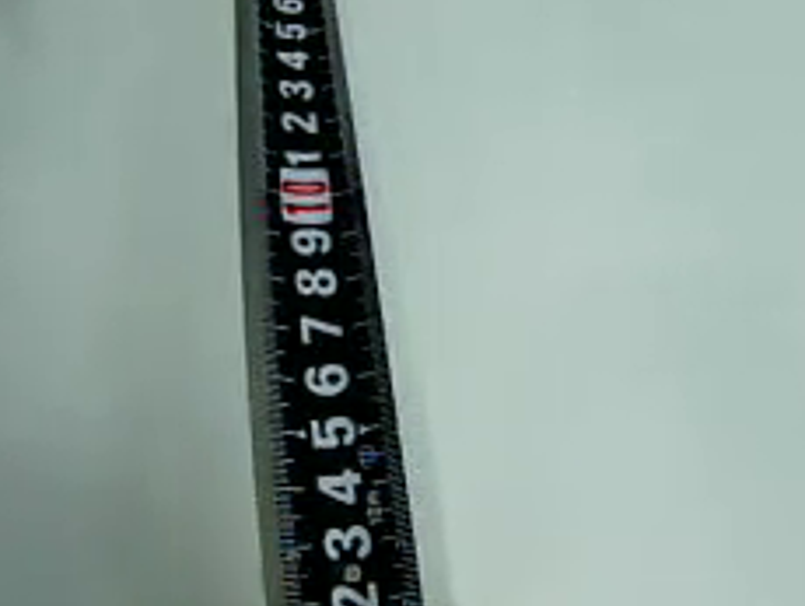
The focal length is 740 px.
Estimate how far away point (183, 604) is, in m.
0.129
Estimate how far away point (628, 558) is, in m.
0.131
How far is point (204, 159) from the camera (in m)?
0.165
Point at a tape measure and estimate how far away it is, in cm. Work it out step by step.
Location: (330, 446)
Endpoints: (249, 297), (371, 281)
Apparent size = √((371 - 249)² + (297 - 281)²) = 123 px
True size ≈ 2.3 cm
Depth = focal length × true size / apparent size = 740 × 2.3 / 123 = 13.8 cm
